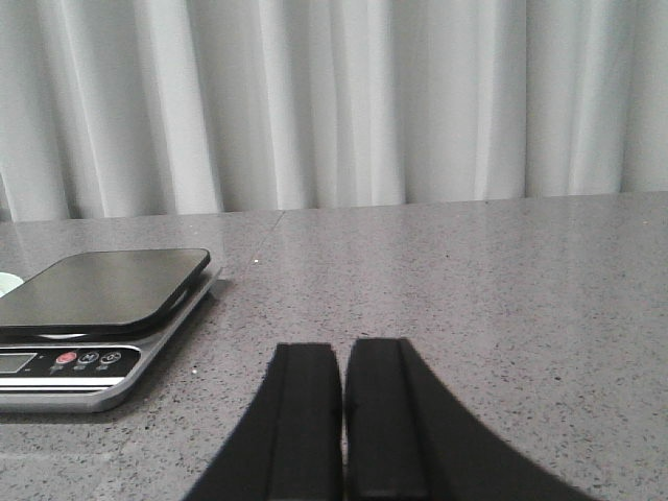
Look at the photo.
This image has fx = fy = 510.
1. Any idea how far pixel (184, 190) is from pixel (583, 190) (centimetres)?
56.6 centimetres
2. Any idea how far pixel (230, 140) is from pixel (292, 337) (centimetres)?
44.8 centimetres
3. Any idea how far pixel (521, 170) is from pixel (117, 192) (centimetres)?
58.2 centimetres
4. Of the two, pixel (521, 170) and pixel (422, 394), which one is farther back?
Pixel (521, 170)
